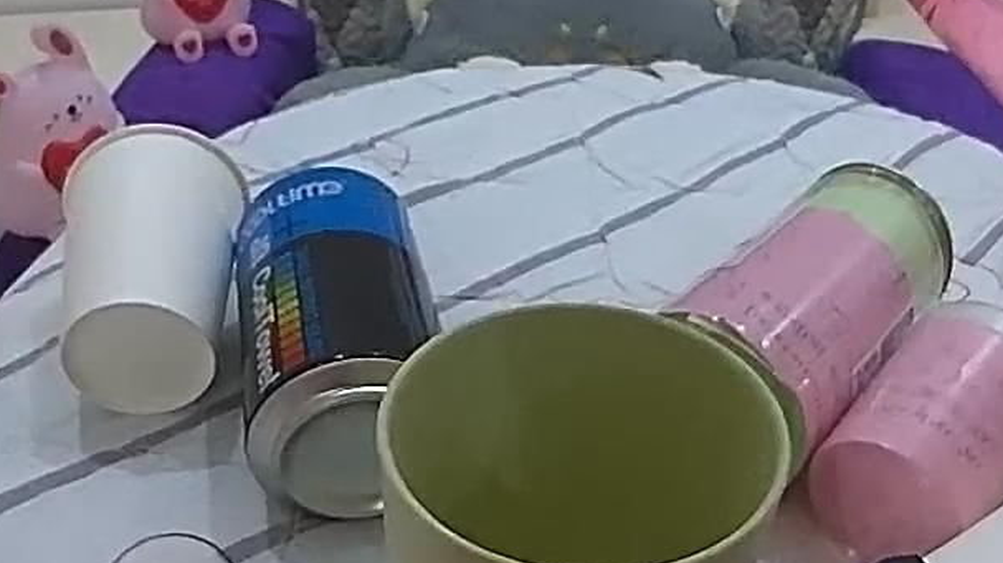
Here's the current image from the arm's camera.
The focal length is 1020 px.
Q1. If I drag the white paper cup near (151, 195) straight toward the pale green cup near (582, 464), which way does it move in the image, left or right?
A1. right

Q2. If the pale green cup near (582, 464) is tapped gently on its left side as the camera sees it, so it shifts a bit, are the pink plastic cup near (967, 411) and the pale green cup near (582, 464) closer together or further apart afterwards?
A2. closer together

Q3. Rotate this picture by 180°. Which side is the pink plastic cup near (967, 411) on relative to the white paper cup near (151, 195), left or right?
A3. left

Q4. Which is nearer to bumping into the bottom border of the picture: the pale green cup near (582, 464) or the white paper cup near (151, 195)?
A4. the pale green cup

